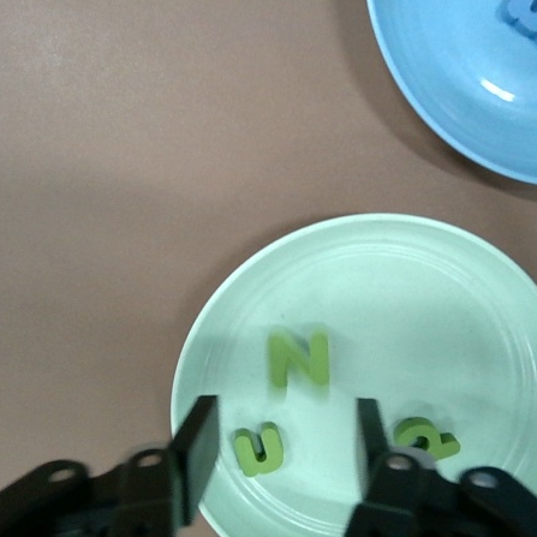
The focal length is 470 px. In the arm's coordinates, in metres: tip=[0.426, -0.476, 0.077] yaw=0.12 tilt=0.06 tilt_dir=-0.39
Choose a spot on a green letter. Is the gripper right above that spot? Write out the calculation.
Green letter: pixel (415, 431)
Spot straight below the gripper: (288, 367)
Gap right in the picture ≈ 0.063 m
Gap up in the picture ≈ -0.036 m
Picture right, in the arm's axes = (cos(yaw), sin(yaw)) = (cos(0.12), sin(0.12)) = (0.993, 0.120)
Picture up, in the arm's axes = (-sin(yaw), cos(yaw)) = (-0.120, 0.993)
Move = gap right * picture right + gap up * picture up = 0.063 * (0.993, 0.120) + (-0.036) * (-0.120, 0.993) = (0.067, -0.028) m
Target = tip + move = (0.426, -0.476) + (0.067, -0.028) = (0.493, -0.504) m
Length of the move = sqrt(0.067^2 + (-0.028)^2) = 0.073 m
Lined up (within 0.02 m)? 0.073 >= 0.02, so no
